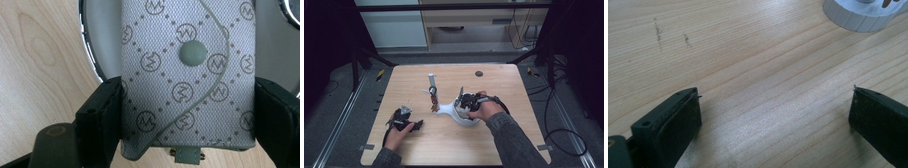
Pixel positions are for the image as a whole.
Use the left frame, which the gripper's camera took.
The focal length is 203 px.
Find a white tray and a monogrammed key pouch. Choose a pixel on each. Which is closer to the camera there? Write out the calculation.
White tray: pixel (104, 25), depth ≈ 11.3 cm
Monogrammed key pouch: pixel (188, 59), depth ≈ 7.9 cm
Comparison: 7.9 < 11.3
Closer: monogrammed key pouch
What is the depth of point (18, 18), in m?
0.153
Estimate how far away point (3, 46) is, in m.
0.154
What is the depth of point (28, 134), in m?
0.171
